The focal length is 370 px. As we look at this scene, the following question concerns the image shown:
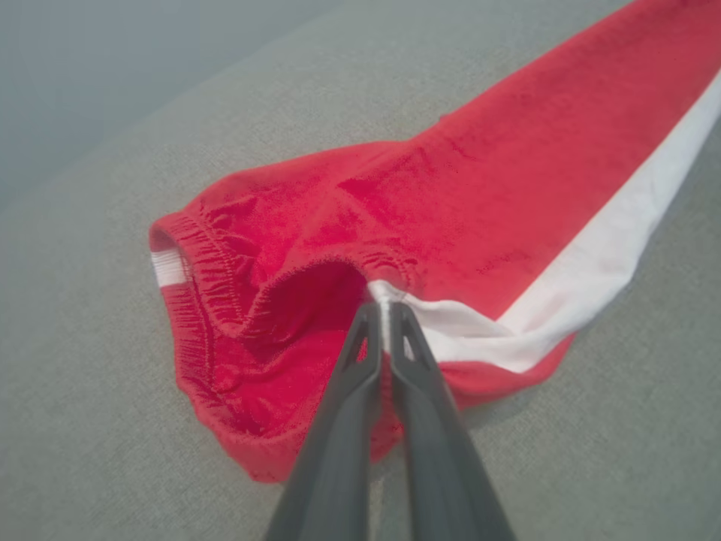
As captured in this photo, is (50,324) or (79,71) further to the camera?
(79,71)

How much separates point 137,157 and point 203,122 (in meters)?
0.056

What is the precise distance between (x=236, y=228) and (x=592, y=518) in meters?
0.207

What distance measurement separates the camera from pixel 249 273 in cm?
17.8

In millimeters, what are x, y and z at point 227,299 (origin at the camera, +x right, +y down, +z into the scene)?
(-59, 13, 170)

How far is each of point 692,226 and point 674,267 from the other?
0.032 meters

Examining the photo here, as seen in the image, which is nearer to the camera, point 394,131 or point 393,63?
point 394,131

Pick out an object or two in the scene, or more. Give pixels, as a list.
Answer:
- white stripe starts (385, 291)
- garment (496, 187)

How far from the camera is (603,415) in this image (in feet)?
0.510

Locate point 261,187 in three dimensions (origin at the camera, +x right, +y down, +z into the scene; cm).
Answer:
(-5.0, -4.2, 19.7)

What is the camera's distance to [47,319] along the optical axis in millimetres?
222

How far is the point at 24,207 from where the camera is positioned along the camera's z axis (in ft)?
0.956

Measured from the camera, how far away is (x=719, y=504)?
0.138m

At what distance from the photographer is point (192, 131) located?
29.8 cm

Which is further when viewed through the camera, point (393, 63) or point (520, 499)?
point (393, 63)

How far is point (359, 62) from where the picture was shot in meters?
0.304

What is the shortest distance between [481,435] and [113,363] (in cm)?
18.8

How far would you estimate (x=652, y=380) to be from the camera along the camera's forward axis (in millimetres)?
159
